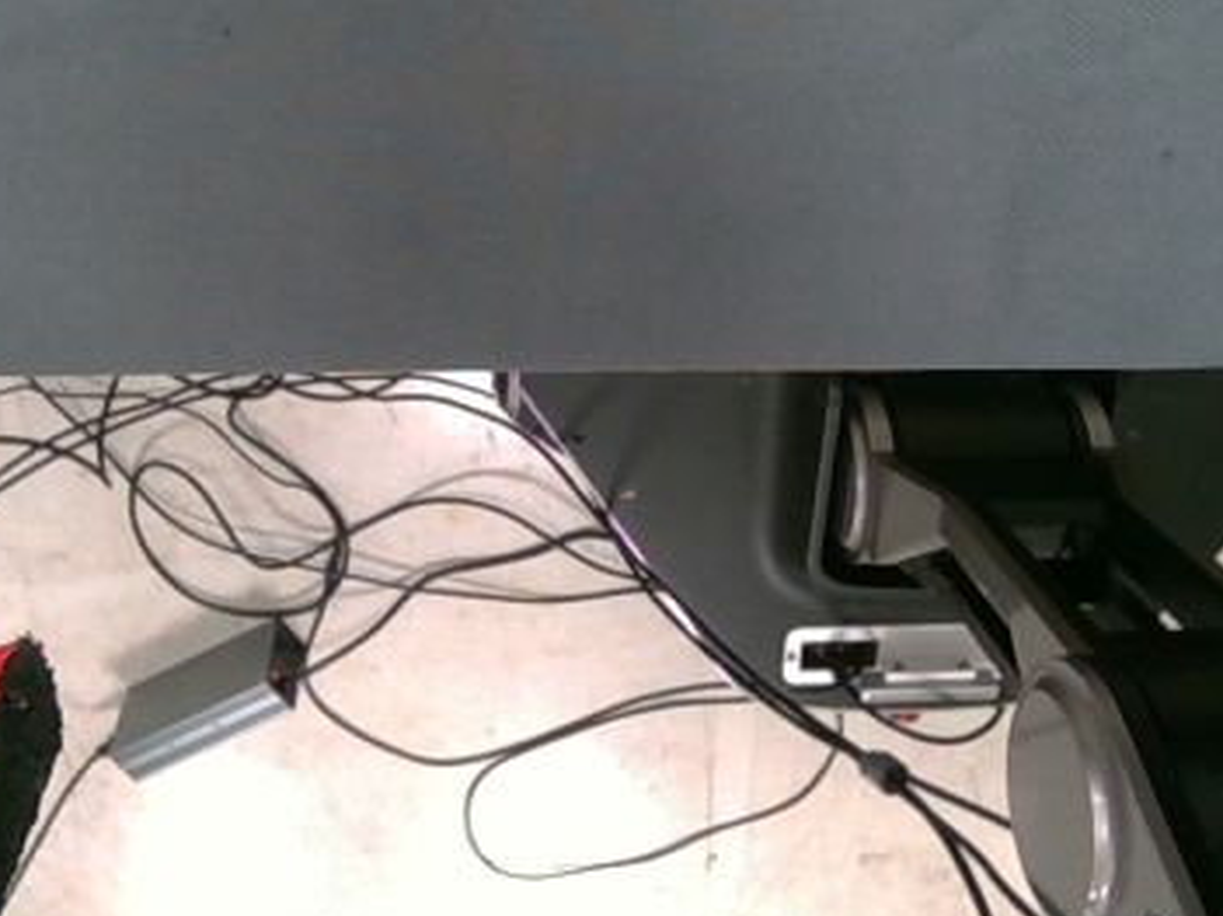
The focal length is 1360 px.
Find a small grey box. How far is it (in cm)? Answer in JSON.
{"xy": [242, 684], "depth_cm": 144.8}
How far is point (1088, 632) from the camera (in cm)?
63.1
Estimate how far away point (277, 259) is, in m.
0.24
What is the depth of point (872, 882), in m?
1.72
